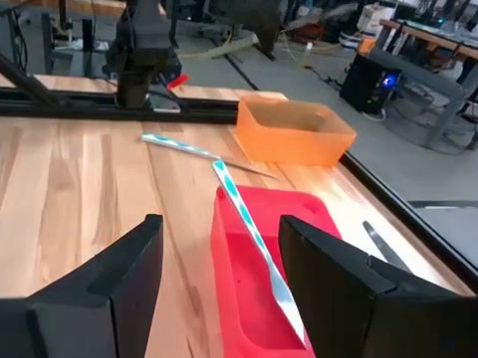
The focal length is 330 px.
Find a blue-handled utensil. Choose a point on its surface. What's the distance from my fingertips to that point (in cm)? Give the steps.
Where the fingertips would meet: at (229, 231), depth ≈ 10.9 cm
Blue-handled utensil: at (232, 190), depth ≈ 34.6 cm
Ahead = object depth − fingertip depth = 34.6 − 10.9 = 23.7 cm
Right of the fingertips ≈ 2.6 cm
Down from the fingertips ≈ -0.4 cm
Total distance = √(ahead² + right² + down²) = √(23.7² + 2.6² + (-0.4)²) = 23.8 cm
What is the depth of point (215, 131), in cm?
60.1
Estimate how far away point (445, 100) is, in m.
3.293
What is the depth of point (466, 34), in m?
2.809
